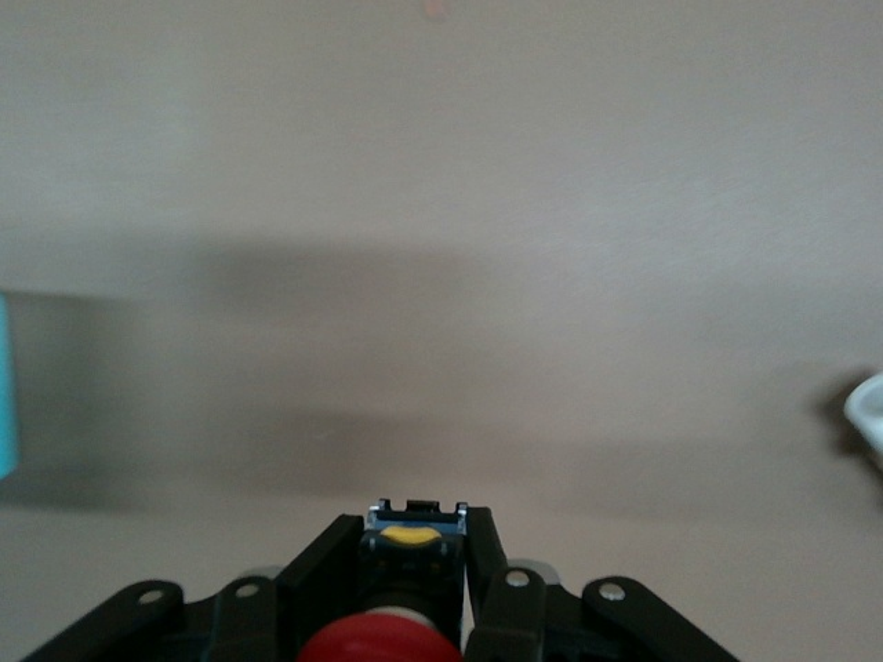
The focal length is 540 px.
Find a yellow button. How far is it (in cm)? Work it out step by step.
Position in the image: (411, 537)
Endpoints: (381, 534), (440, 537)
Size in pixels = √((440 − 381)² + (537 − 534)²) = 59 px
Real size ≈ 1.5 cm
Depth = focal length × real size ÷ size in pixels = 540 × 1.5 ÷ 59 = 13.7 cm
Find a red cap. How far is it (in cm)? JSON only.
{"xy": [363, 637], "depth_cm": 10.4}
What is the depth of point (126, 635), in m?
0.10
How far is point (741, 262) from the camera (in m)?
0.25
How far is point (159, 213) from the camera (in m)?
0.24
